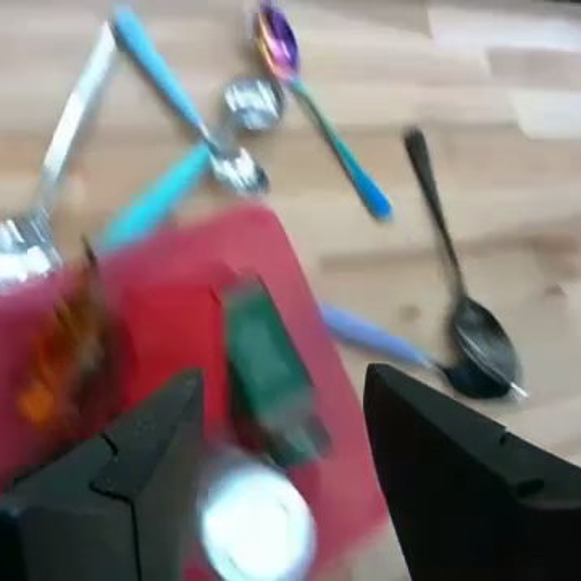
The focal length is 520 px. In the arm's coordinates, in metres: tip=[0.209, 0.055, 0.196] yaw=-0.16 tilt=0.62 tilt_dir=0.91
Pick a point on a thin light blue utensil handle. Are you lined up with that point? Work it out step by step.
Thin light blue utensil handle: at (131, 33)
Going straight down, the gripper lands at: (140, 392)
Error right in the image ≈ -0.014 m
Error up in the image ≈ 0.234 m
Image right, in the arm's axes = (cos(yaw), sin(yaw)) = (cos(-0.16), sin(-0.16)) = (0.987, -0.159)
Image up, in the arm's axes = (-sin(yaw), cos(yaw)) = (0.159, 0.987)
Move = error right * image right + error up * image up = -0.014 * (0.987, -0.159) + 0.234 * (0.159, 0.987) = (0.023, 0.233) m
Target = tip + move = (0.209, 0.055) + (0.023, 0.233) = (0.232, 0.288) m
Length of the move = sqrt(0.023^2 + 0.233^2) = 0.234 m
Lined up (within 0.02 m)? 0.234 >= 0.02, so no
